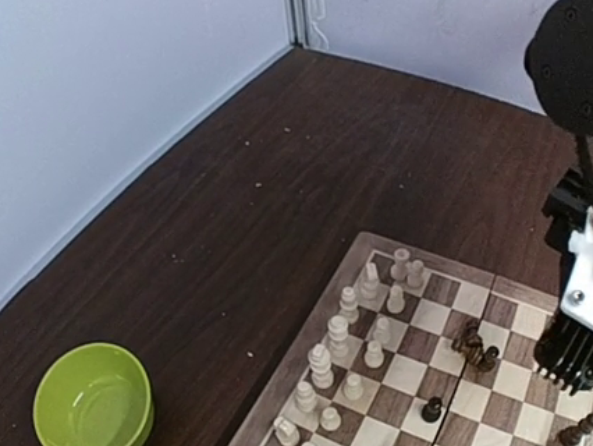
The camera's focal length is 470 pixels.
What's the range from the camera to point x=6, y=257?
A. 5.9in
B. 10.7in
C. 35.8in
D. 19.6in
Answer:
D
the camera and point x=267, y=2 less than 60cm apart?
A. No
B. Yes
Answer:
A
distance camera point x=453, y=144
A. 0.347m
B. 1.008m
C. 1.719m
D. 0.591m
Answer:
D
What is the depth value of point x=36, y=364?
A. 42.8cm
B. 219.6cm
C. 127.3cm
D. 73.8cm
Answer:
A
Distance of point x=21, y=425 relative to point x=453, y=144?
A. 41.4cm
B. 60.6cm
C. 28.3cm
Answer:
B
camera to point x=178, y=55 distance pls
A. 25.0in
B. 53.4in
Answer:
A
